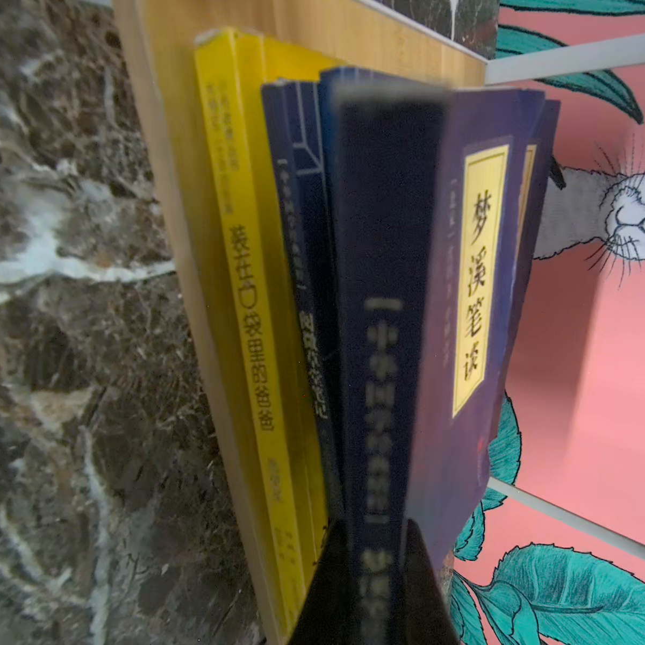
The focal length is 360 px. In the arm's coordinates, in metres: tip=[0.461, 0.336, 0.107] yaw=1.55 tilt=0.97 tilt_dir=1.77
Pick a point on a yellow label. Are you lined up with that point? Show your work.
Yellow label: at (486, 227)
Going straight down, the gripper lands at: (248, 473)
Error right in the image: about 0.061 m
Error up in the image: about 0.072 m
Image right, in the arm's axes = (cos(yaw), sin(yaw)) = (cos(1.55), sin(1.55)) = (0.021, 1.000)
Image up, in the arm's axes = (-sin(yaw), cos(yaw)) = (-1.000, 0.021)
Move = error right * image right + error up * image up = 0.061 * (0.021, 1.000) + 0.072 * (-1.000, 0.021) = (-0.071, 0.063) m
Target = tip + move = (0.461, 0.336) + (-0.071, 0.063) = (0.390, 0.399) m
Distance to move = sqrt((-0.071)^2 + 0.063^2) = 0.095 m
Lined up (within 0.02 m)? 0.095 >= 0.02, so no
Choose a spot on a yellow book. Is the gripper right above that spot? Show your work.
Yellow book: at (239, 61)
Going straight down, the gripper lands at: (248, 473)
Error right in the image: about -0.003 m
Error up in the image: about 0.106 m
Image right, in the arm's axes = (cos(yaw), sin(yaw)) = (cos(1.55), sin(1.55)) = (0.021, 1.000)
Image up, in the arm's axes = (-sin(yaw), cos(yaw)) = (-1.000, 0.021)
Move = error right * image right + error up * image up = -0.003 * (0.021, 1.000) + 0.106 * (-1.000, 0.021) = (-0.106, -0.001) m
Target = tip + move = (0.461, 0.336) + (-0.106, -0.001) = (0.355, 0.335) m
Distance to move = sqrt((-0.106)^2 + (-0.001)^2) = 0.106 m
Lined up (within 0.02 m)? 0.106 >= 0.02, so no
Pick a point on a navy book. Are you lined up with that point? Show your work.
Navy book: at (293, 128)
Going straight down, the gripper lands at: (248, 473)
Error right in the image: about 0.006 m
Error up in the image: about 0.094 m
Image right, in the arm's axes = (cos(yaw), sin(yaw)) = (cos(1.55), sin(1.55)) = (0.021, 1.000)
Image up, in the arm's axes = (-sin(yaw), cos(yaw)) = (-1.000, 0.021)
Move = error right * image right + error up * image up = 0.006 * (0.021, 1.000) + 0.094 * (-1.000, 0.021) = (-0.094, 0.008) m
Target = tip + move = (0.461, 0.336) + (-0.094, 0.008) = (0.367, 0.344) m
Distance to move = sqrt((-0.094)^2 + 0.008^2) = 0.094 m
Lined up (within 0.02 m)? 0.094 >= 0.02, so no
